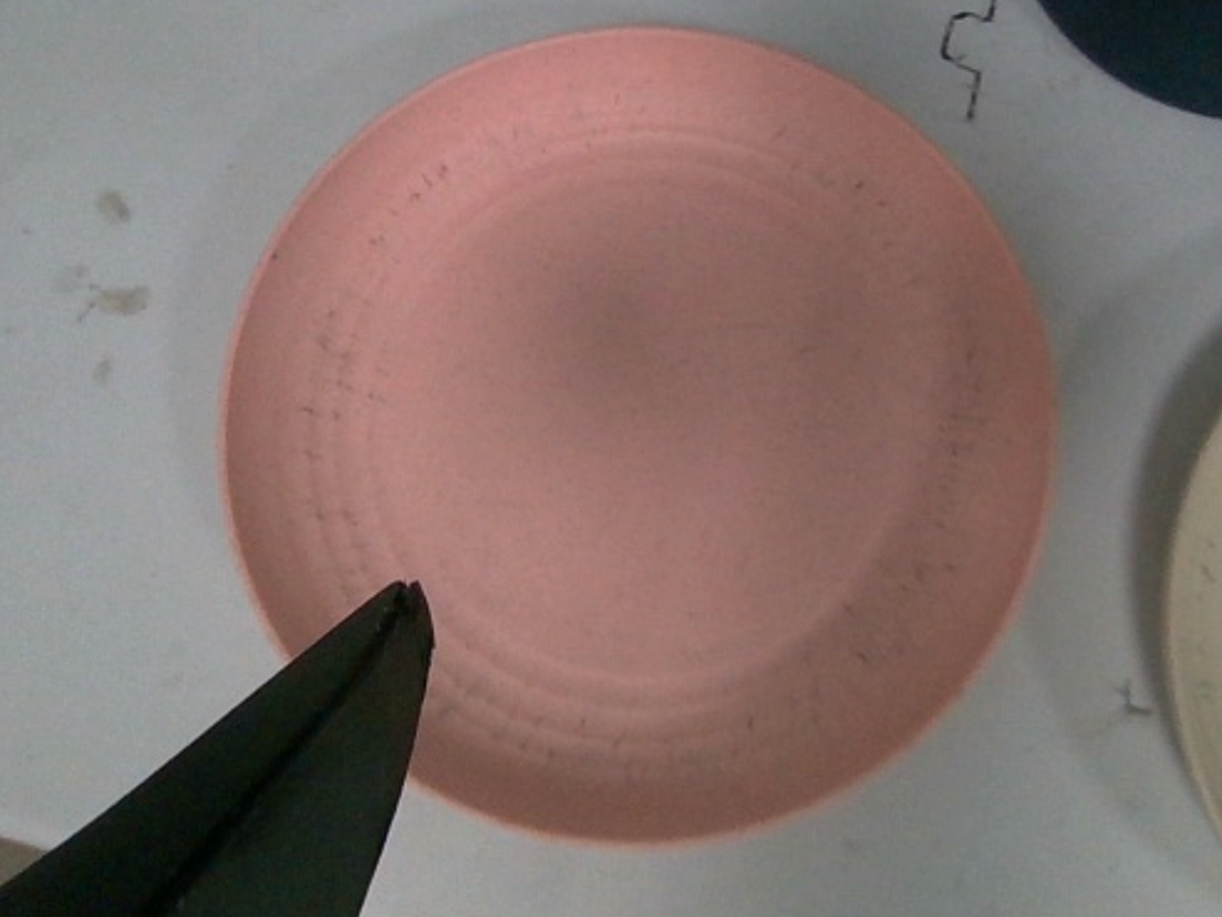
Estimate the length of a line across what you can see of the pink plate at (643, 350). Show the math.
Actual span ≈ 22.5 cm
Edges: (351, 144), (933, 714)
Span in the image = √((933 - 351)² + (714 - 144)²) = 815 px
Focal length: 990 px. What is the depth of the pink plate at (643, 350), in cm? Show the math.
Depth = focal length × actual span / span in the image = 990 × 22.5 / 815 = 27.3 cm
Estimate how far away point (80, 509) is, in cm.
28.4
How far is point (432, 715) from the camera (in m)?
0.262
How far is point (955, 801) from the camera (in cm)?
27.9
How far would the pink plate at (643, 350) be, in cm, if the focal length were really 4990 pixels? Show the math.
Depth = focal length × actual span / span in the image = 4990 × 22.5 / 815 = 137.8 cm
